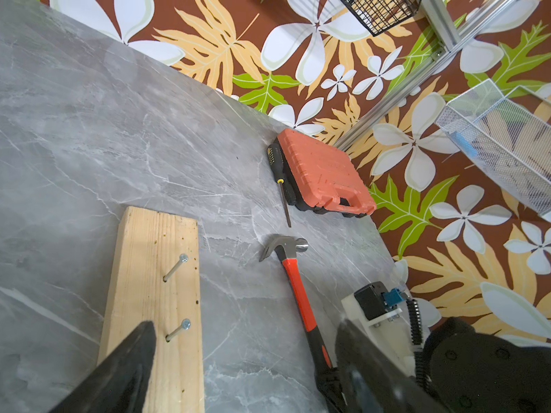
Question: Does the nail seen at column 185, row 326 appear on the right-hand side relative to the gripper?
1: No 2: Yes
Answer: 1

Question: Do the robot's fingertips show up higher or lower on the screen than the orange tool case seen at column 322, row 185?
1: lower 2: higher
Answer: 1

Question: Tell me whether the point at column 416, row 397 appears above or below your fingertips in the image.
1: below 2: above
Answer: 1

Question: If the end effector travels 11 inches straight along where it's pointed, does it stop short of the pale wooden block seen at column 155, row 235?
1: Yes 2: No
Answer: 2

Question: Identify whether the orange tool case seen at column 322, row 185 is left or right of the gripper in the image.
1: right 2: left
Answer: 1

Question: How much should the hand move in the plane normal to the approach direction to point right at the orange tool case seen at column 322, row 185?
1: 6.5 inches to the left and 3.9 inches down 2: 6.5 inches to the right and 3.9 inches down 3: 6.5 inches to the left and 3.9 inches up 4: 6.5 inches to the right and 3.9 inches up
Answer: 2

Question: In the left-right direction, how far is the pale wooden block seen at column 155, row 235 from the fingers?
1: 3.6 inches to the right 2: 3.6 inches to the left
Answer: 2

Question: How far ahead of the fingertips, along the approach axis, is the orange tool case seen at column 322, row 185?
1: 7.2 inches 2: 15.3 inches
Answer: 2

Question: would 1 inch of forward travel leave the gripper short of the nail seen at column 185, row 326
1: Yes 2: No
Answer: 1

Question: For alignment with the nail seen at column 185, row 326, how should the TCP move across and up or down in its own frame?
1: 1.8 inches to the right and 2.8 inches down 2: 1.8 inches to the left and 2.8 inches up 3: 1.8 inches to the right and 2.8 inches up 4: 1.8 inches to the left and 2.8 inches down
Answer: 4

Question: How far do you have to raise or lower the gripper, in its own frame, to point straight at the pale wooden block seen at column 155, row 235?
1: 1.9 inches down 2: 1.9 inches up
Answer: 1

